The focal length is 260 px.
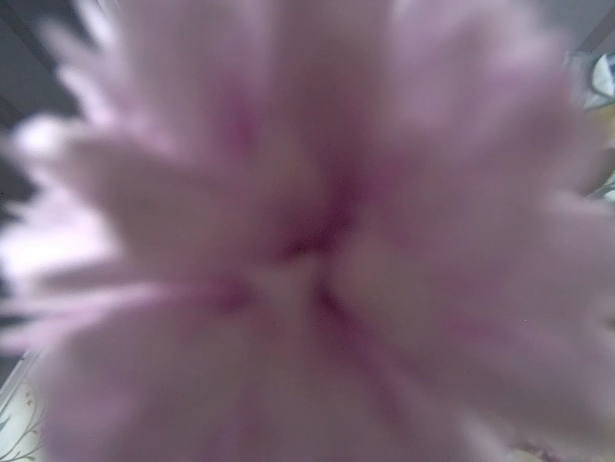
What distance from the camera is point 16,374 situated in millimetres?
228

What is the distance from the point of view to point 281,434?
5.6 centimetres

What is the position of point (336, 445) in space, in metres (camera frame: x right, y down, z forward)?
(0.006, 0.043, 0.056)

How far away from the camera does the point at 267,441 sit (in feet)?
0.184

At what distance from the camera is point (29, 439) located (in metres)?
0.200

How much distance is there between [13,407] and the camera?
209 mm

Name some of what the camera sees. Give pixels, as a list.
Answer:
- blurred lilac bloom (305, 247)

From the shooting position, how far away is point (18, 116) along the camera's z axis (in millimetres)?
216

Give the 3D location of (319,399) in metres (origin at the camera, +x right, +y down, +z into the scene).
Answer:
(0.002, 0.035, 0.058)

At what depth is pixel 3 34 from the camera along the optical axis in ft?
0.643

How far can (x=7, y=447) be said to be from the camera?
0.197 m
